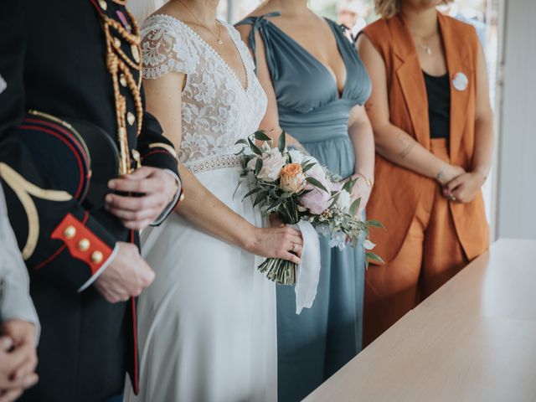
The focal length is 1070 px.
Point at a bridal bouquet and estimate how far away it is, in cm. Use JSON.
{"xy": [301, 198], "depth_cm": 262.0}
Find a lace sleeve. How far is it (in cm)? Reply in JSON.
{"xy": [167, 48], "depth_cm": 247.8}
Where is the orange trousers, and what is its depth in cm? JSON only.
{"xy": [414, 261], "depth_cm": 364.0}
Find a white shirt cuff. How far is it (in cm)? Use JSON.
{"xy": [172, 203], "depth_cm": 217.6}
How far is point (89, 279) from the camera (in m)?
1.963
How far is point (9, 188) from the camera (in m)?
1.881
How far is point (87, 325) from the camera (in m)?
2.059
